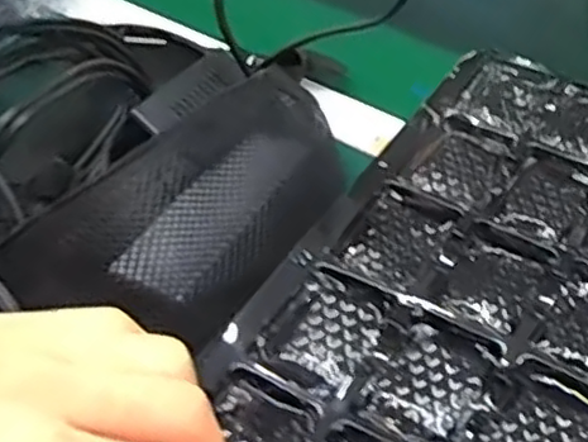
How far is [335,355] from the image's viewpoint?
325mm

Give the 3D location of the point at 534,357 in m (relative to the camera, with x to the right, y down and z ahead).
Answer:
(0.098, 0.057, 0.303)

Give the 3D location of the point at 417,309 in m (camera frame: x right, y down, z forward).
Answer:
(0.054, 0.038, 0.326)

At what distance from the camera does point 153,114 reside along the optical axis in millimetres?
480

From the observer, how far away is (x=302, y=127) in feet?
1.624

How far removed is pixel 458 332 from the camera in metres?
0.319

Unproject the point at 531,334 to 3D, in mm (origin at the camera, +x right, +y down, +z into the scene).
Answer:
(100, 49, 312)

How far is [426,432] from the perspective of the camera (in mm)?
297

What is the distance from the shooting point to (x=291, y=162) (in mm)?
475

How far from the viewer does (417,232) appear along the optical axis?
36.1 cm

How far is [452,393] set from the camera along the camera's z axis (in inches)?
11.95

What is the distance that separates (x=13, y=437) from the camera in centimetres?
22.3

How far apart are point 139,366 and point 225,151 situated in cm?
23.7
